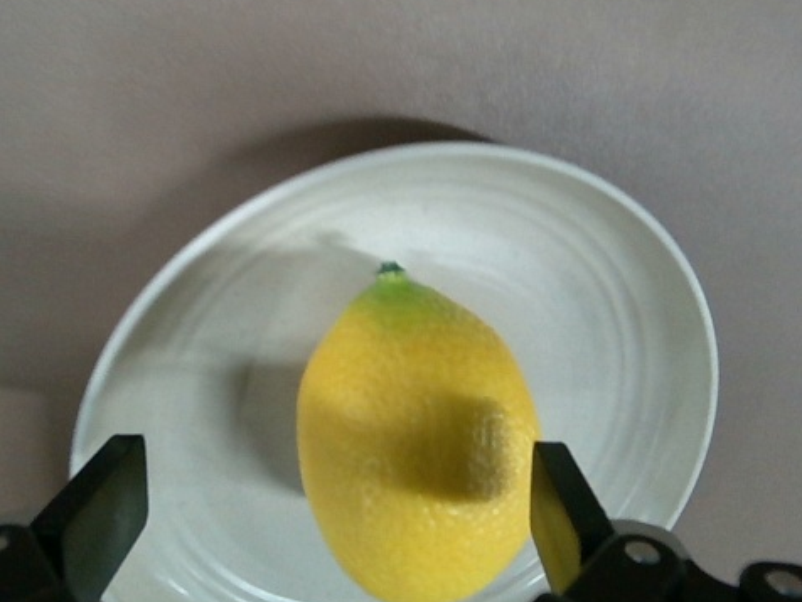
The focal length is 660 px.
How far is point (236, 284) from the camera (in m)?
0.18
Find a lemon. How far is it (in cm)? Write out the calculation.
Position in the image: (415, 444)
Edge pixels: (308, 363), (526, 538)
Span in the image = √((526 − 308)² + (538 − 363)²) = 280 px
Real span ≈ 6.9 cm
Depth = focal length × real span / span in the image = 660 × 6.9 / 280 = 16.3 cm
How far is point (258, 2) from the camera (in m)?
0.17
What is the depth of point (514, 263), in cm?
20.0
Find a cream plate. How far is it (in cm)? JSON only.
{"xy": [612, 285], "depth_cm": 20.4}
